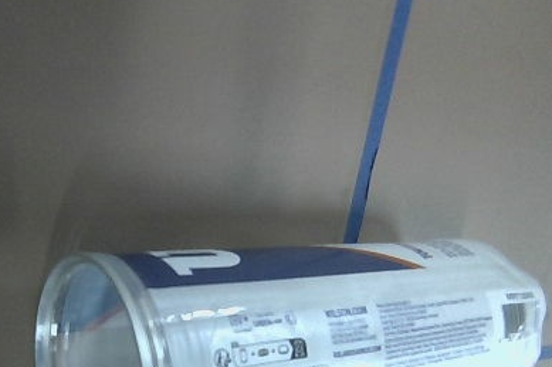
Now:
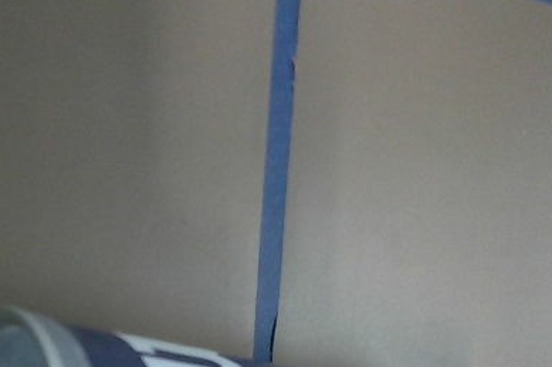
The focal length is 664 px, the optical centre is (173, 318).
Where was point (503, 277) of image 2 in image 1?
[534, 168]
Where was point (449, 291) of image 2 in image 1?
[494, 167]
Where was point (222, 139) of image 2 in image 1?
[364, 2]
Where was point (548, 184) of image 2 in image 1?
out of view
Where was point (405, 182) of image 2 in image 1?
[477, 69]
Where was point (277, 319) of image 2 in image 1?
[376, 152]
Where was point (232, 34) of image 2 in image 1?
out of view
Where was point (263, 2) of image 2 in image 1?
out of view
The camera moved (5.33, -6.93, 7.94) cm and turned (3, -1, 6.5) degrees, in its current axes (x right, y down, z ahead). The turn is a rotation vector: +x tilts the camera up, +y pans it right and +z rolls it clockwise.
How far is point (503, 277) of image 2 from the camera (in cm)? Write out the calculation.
In image 1: (534, 168)
Lens distortion: small
Without the rotation = (534, 168) rotated by (-3, 1, -6.5) degrees = (527, 163)
Disparity in y = 163 - 277 = -114 px
Pixels from centre = 163 - 318 = -155 px
Depth = (focal length × move down - pixels from centre × move ahead) / disparity = (664 × (-6.93) - (-155) × 7.94) / (-114) = (-4601.52 - (-1230.7)) / (-114) = -3370.82 / (-114) = 29.6 cm
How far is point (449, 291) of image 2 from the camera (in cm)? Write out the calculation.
In image 1: (494, 167)
Lens distortion: small
Without the rotation = (494, 167) rotated by (-3, 1, -6.5) degrees = (487, 166)
Disparity in y = 166 - 291 = -125 px
Pixels from centre = 166 - 318 = -152 px
Depth = (focal length × move down - pixels from centre × move ahead) / disparity = (664 × (-6.93) - (-152) × 7.94) / (-125) = (-4601.52 - (-1206.88)) / (-125) = -3394.64 / (-125) = 27.2 cm
